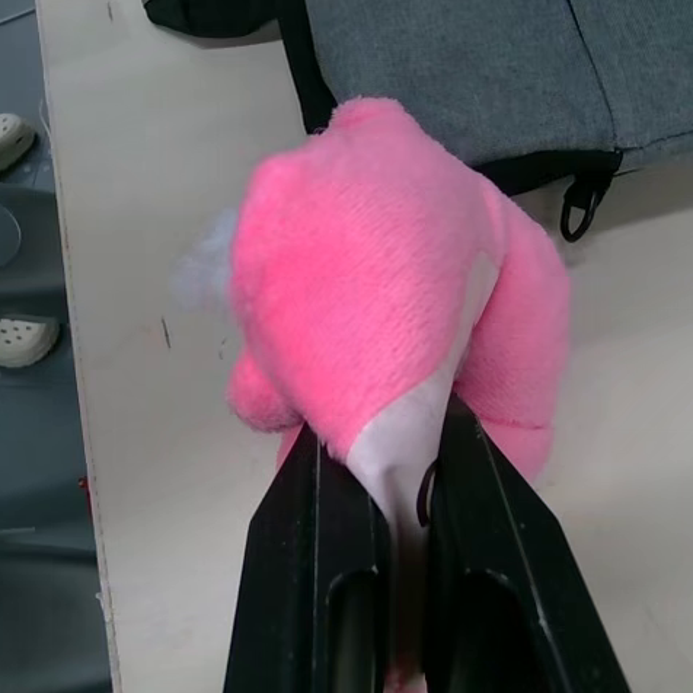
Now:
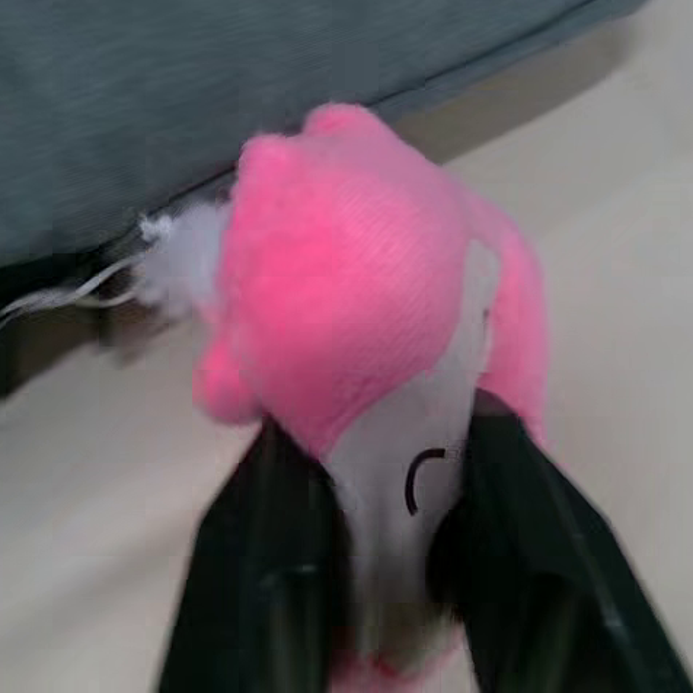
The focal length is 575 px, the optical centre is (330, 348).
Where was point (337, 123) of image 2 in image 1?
moved
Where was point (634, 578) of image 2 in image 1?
on the gripper
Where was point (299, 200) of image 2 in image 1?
moved
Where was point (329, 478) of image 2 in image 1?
on the gripper
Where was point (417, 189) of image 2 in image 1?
moved
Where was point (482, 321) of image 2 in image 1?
moved
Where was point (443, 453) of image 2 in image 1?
moved
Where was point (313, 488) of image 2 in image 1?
on the gripper
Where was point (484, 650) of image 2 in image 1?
on the gripper
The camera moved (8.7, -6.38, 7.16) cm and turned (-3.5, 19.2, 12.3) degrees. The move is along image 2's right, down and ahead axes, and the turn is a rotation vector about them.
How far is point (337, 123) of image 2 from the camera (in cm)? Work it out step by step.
In image 1: it moved, so can't triangulate
Depth ~ 8.7 cm
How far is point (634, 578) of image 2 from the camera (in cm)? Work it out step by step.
In image 1: it moves with the camera, so can't triangulate
Depth ~ 6.1 cm
